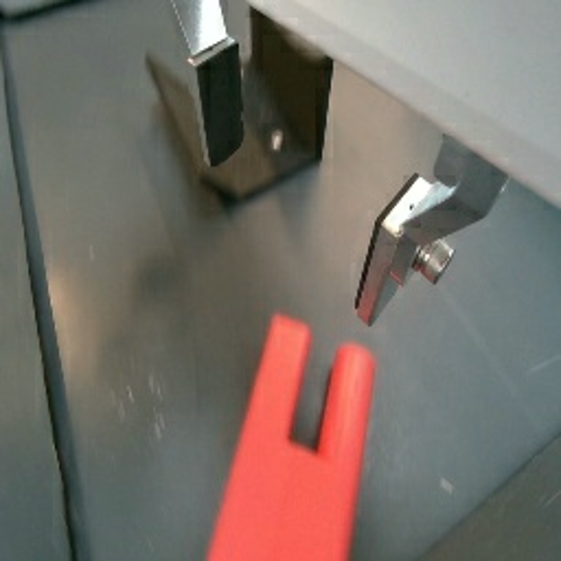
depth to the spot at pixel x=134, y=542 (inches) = 7
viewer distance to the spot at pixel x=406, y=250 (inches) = 4
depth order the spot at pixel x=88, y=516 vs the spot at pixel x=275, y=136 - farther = spot at pixel x=275, y=136
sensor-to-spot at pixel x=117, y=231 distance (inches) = 10
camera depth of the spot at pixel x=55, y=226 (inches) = 10
